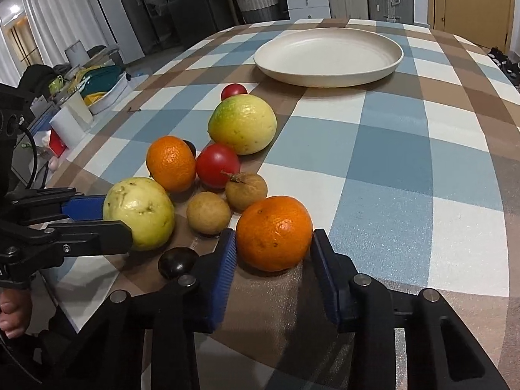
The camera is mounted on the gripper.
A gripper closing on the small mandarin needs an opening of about 1.5 inches.
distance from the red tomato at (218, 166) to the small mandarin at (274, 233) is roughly 2.9 inches
